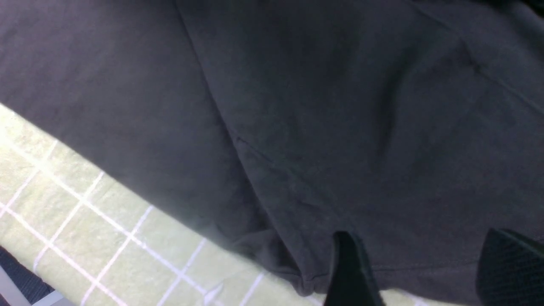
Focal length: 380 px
The distance from the camera to pixel <330, 220> is 27 centimetres.
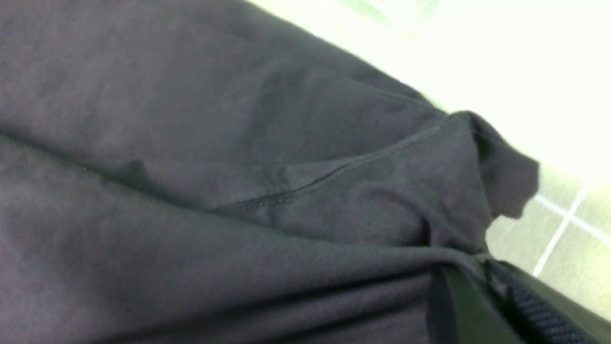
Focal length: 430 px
The distance from the camera to pixel <444, 31> is 21 centimetres.
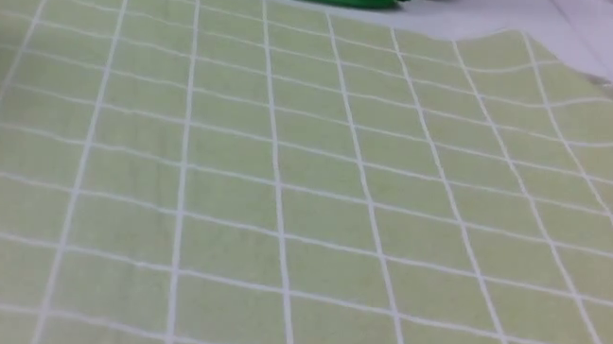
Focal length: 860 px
The distance from the camera to pixel <32, 175> is 38 centimetres.
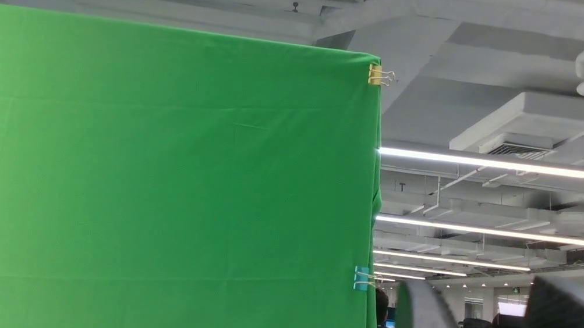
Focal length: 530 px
The distance from the camera to pixel <404, 182> is 487 centimetres.
